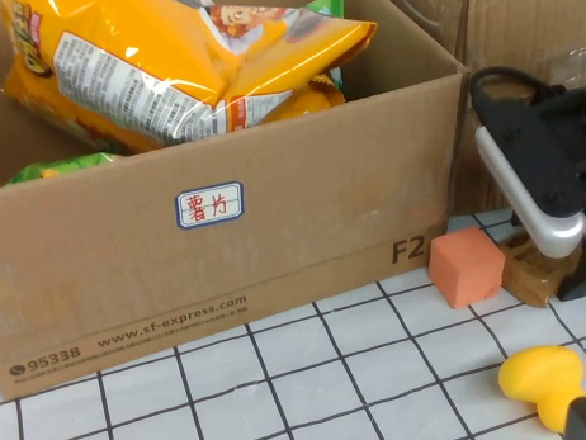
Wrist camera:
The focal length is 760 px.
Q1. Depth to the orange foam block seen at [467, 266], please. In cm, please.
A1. 49.6 centimeters

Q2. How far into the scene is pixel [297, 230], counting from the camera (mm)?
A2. 470 millimeters

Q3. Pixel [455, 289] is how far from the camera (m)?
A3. 0.502 meters

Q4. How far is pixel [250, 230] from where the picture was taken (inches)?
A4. 17.8 inches

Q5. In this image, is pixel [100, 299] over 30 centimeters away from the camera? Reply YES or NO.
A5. YES

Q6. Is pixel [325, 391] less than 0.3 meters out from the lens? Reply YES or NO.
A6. NO

